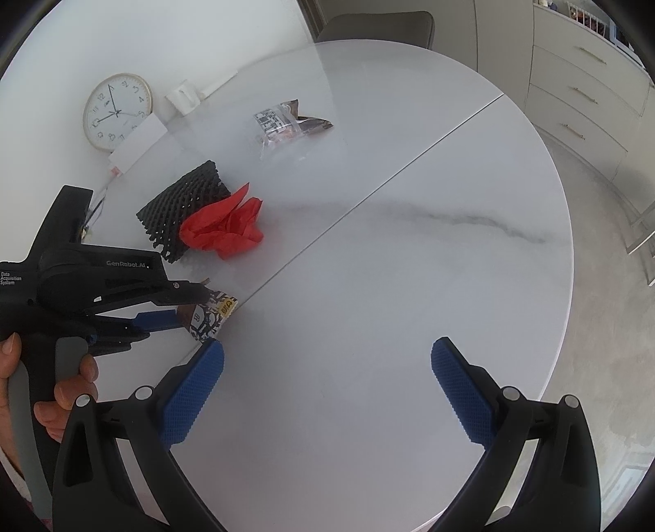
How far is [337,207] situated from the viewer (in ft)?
0.775

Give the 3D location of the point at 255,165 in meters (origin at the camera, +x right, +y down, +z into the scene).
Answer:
(-0.094, -0.138, 0.308)

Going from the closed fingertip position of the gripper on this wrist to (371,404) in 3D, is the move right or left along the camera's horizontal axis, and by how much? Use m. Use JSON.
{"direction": "right", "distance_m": 0.030}

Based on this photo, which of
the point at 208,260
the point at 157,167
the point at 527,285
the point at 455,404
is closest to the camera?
the point at 455,404

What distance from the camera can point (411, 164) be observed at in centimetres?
23.5

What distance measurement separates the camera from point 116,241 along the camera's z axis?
37.1 centimetres

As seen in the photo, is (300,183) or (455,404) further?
(300,183)

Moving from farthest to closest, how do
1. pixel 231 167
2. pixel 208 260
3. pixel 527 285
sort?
pixel 231 167 → pixel 208 260 → pixel 527 285

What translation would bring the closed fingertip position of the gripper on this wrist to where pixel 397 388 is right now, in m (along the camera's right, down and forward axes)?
(0.048, 0.046, 0.026)

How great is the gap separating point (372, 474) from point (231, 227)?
0.801 feet

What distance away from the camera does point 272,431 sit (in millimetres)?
163

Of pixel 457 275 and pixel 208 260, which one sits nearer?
pixel 457 275

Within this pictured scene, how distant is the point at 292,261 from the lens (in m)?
0.224

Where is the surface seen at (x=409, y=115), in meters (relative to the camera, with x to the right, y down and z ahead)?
(0.108, -0.201, 0.274)

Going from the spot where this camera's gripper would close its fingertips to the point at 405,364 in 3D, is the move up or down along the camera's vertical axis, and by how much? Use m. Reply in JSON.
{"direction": "down", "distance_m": 0.030}

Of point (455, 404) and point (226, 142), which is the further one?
point (226, 142)

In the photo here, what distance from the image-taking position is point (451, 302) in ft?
0.556

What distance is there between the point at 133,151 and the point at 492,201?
33.13 inches

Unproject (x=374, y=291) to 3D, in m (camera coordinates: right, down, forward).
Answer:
(0.037, 0.017, 0.191)

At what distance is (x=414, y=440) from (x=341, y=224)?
18.7 cm

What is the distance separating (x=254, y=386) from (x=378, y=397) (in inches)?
3.86

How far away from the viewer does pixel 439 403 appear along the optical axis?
14.2 centimetres

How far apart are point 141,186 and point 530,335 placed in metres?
0.685

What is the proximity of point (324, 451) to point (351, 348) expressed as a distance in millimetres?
82

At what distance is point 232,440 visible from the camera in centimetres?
16.6

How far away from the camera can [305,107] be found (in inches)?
13.75

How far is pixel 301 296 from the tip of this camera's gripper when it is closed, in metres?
0.081
